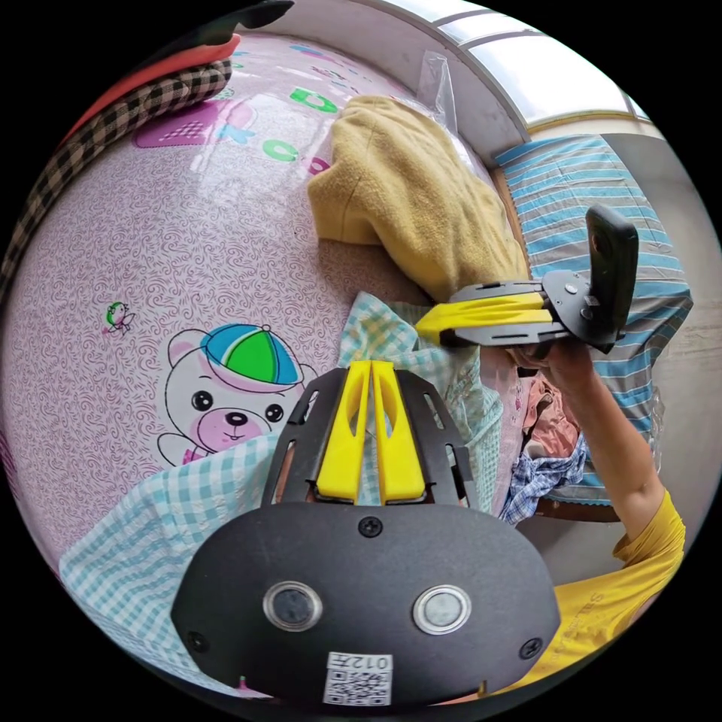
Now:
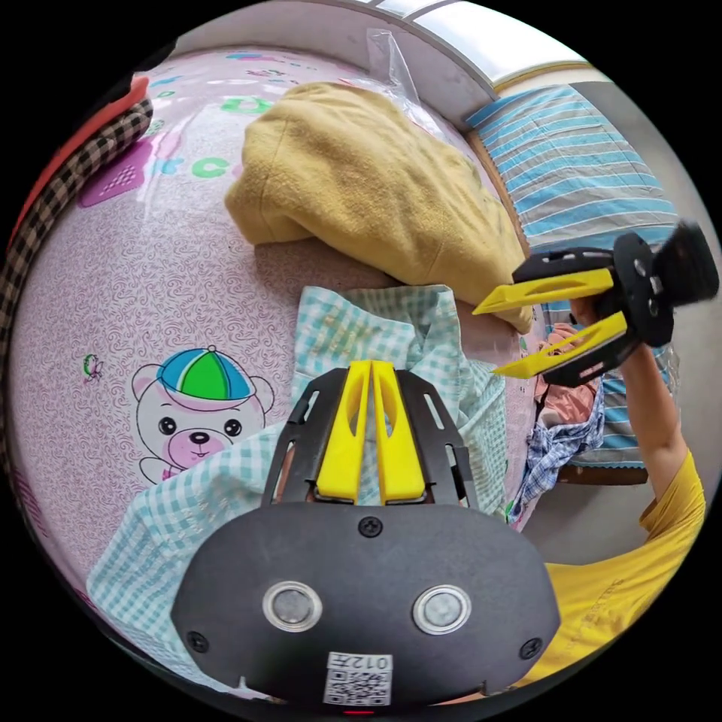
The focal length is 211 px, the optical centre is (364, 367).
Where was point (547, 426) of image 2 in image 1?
[532, 457]
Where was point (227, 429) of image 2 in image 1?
[268, 413]
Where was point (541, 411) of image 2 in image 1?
[527, 443]
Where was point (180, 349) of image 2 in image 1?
[232, 321]
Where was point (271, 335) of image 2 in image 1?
[325, 328]
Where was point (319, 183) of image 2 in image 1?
[398, 198]
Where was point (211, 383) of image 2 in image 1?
[260, 363]
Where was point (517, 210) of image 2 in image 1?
[528, 251]
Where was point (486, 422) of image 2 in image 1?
[484, 443]
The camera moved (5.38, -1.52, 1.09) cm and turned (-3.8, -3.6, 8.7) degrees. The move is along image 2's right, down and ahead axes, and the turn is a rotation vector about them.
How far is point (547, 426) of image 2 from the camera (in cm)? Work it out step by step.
In image 1: (532, 457)
Lens distortion: too large to triangulate
Depth ≈ 59.0 cm
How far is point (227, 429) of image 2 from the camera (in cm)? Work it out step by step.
In image 1: (268, 413)
Lens distortion: too large to triangulate
Depth ≈ 15.1 cm
